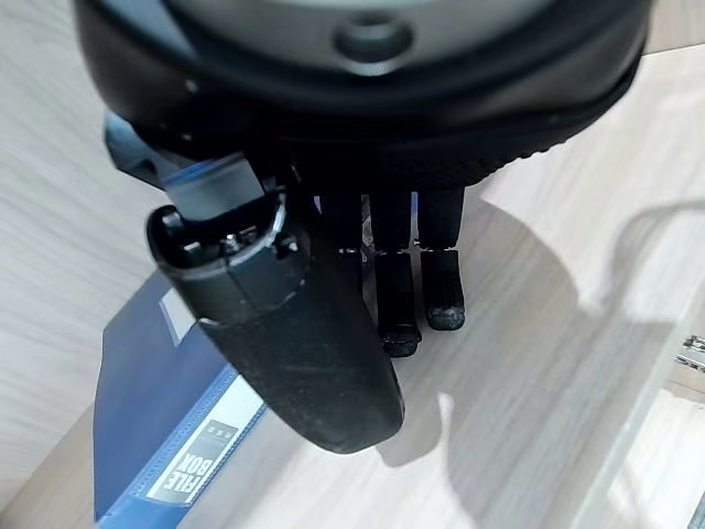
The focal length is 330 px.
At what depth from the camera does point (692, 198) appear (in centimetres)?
11.7

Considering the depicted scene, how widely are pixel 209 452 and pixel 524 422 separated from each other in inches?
5.55

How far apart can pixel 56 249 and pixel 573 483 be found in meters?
0.370

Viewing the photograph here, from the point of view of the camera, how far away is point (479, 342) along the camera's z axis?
0.434 feet

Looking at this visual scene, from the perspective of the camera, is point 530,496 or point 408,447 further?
point 408,447

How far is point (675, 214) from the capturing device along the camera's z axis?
117 millimetres

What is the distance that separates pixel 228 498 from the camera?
158 mm

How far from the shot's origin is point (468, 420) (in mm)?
117

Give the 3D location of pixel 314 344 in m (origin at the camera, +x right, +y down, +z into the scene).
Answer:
(-0.007, 0.013, 0.063)

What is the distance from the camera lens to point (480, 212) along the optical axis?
168 millimetres

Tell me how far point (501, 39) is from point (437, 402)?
4.55 inches

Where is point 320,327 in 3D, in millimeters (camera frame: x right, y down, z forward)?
(-6, 10, 62)

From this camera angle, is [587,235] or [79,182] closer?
[587,235]

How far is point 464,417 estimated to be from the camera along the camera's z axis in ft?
0.389

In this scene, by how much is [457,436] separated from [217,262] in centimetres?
10.5

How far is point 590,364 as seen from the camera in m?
0.106

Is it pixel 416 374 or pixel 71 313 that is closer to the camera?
pixel 416 374
